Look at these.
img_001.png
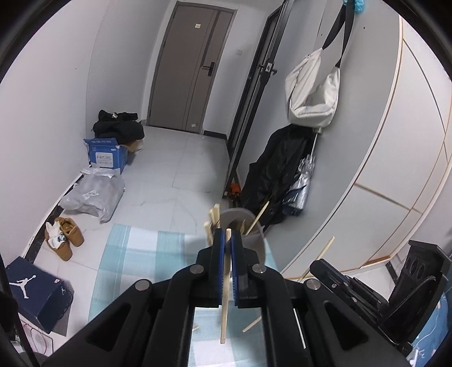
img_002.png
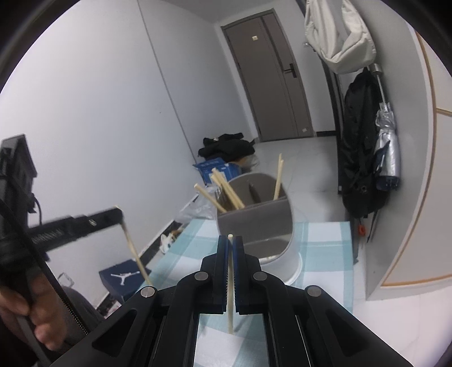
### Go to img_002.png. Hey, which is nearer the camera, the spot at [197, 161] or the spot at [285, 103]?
Of the spot at [285, 103] and the spot at [197, 161], the one nearer the lens is the spot at [197, 161].

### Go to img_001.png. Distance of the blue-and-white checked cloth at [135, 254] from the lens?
From the lens, the blue-and-white checked cloth at [135, 254] is about 0.3 m away.

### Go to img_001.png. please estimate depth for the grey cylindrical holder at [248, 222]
From the look of it, the grey cylindrical holder at [248, 222] is 0.3 m from the camera.

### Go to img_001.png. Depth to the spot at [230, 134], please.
Seen from the camera, the spot at [230, 134] lies at a depth of 2.2 m.

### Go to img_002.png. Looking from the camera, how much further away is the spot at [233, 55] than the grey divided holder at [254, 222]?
The depth gap between the grey divided holder at [254, 222] and the farther spot at [233, 55] is 1.7 m.

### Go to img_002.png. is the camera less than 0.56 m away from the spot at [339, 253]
Yes

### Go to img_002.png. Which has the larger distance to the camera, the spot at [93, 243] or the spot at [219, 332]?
Comparing how far the spot at [93, 243] and the spot at [219, 332] are from the camera, the farther is the spot at [93, 243].

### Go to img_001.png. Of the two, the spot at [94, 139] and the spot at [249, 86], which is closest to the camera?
Out of the spot at [94, 139] and the spot at [249, 86], closest to the camera is the spot at [94, 139].

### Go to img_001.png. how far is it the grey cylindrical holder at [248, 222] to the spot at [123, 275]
Going straight from the grey cylindrical holder at [248, 222] to the spot at [123, 275] covers 0.3 m.

